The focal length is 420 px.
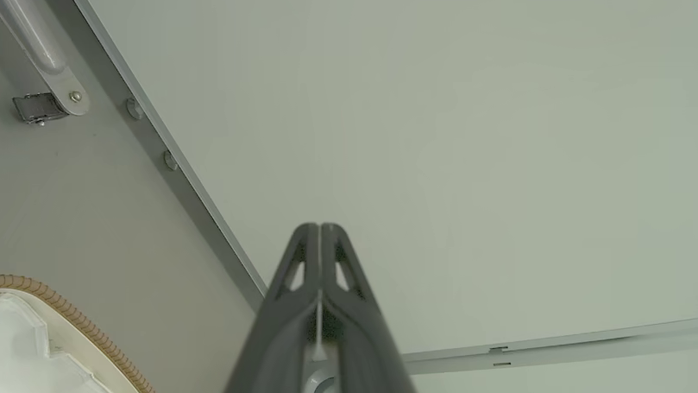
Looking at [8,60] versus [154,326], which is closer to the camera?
[8,60]

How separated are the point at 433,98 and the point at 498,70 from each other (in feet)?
0.278

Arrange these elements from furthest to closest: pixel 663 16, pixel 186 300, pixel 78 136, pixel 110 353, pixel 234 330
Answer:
pixel 234 330 > pixel 186 300 > pixel 78 136 > pixel 663 16 > pixel 110 353

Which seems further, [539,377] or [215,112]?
[539,377]

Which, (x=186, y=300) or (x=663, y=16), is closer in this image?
(x=663, y=16)

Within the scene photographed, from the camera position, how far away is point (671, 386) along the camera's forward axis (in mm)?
838

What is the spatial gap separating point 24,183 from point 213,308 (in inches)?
15.48

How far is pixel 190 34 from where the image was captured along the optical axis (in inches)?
22.45

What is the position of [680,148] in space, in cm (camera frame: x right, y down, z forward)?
(43.0, -6.1, 57.5)

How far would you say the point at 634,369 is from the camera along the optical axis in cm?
82.5

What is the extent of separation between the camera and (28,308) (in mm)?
329

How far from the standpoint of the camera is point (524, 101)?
0.572m

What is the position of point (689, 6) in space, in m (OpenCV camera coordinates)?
(0.373, -0.208, 0.485)

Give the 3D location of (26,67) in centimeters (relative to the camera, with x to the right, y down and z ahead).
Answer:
(-43.9, -17.8, 52.8)

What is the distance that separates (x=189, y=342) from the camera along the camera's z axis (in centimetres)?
68.4

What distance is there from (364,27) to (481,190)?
0.295 m

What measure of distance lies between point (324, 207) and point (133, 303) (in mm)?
336

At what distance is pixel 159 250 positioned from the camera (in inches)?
26.58

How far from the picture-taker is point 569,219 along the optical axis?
26.06 inches

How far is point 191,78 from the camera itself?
0.605 meters

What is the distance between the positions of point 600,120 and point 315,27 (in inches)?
15.33

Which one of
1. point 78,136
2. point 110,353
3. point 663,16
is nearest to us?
point 110,353

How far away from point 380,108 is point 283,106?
14.1 cm
